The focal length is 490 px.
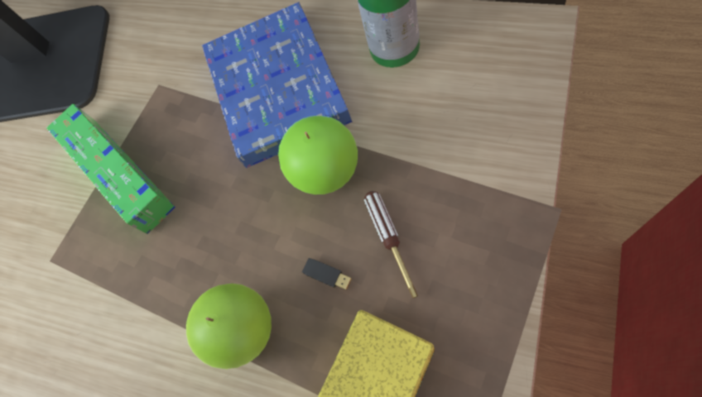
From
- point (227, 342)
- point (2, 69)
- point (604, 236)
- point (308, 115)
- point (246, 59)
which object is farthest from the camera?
point (604, 236)

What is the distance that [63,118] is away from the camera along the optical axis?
0.580 meters

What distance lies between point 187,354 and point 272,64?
0.328m

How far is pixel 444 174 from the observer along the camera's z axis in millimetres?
504

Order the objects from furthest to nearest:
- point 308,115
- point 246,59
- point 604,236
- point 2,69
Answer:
point 604,236, point 2,69, point 246,59, point 308,115

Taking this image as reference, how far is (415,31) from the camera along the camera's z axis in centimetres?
53.0

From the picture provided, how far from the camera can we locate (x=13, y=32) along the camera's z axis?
24.52 inches

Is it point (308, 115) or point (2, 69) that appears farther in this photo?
point (2, 69)

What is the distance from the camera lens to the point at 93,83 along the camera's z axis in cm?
63.4

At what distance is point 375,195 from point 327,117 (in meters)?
0.092

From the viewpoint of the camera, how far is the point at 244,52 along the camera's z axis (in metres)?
0.580

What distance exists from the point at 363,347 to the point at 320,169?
167 mm

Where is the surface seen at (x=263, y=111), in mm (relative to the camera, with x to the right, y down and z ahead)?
(-97, -97, 543)

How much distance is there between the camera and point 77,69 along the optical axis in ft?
2.122

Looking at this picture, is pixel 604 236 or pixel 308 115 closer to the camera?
pixel 308 115

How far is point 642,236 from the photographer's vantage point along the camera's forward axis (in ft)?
3.524

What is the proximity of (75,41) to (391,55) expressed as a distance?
44.3cm

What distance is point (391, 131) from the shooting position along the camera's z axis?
53.4 cm

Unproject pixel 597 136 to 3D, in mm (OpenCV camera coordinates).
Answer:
(675, -169, 1336)

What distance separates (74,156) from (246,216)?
21.3 centimetres

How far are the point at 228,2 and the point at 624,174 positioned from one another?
110.5 cm

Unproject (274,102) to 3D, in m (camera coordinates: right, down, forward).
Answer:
(-0.086, -0.107, 0.544)
